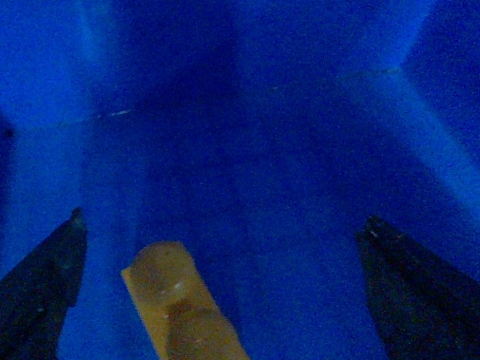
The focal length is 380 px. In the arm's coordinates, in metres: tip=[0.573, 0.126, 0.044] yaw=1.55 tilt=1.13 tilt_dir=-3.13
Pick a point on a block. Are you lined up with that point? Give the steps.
Block: pixel (182, 312)
Where the gripper would land, going straight down: (222, 299)
Gap right in the picture: about -0.017 m
Gap up in the picture: about -0.006 m
Picture right, in the arm's axes = (cos(yaw), sin(yaw)) = (cos(1.55), sin(1.55)) = (0.021, 1.000)
Picture up, in the arm's axes = (-sin(yaw), cos(yaw)) = (-1.000, 0.021)
Move = gap right * picture right + gap up * picture up = -0.017 * (0.021, 1.000) + (-0.006) * (-1.000, 0.021) = (0.006, -0.017) m
Target = tip + move = (0.573, 0.126) + (0.006, -0.017) = (0.579, 0.109) m
Length of the move = sqrt(0.006^2 + (-0.017)^2) = 0.018 m
Lined up (within 0.02 m)? 0.018 < 0.02, so yes
